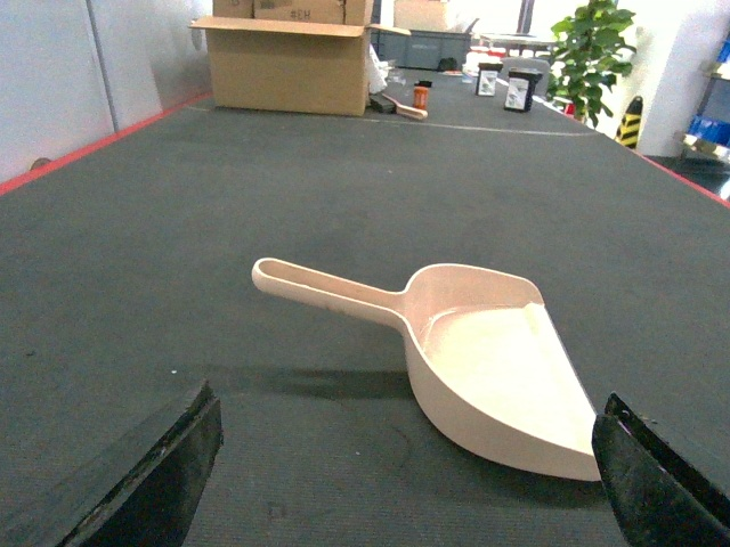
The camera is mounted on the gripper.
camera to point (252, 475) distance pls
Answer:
About 0.308 m.
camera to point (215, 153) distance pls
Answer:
About 1.015 m.
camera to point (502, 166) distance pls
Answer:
About 1.029 m.
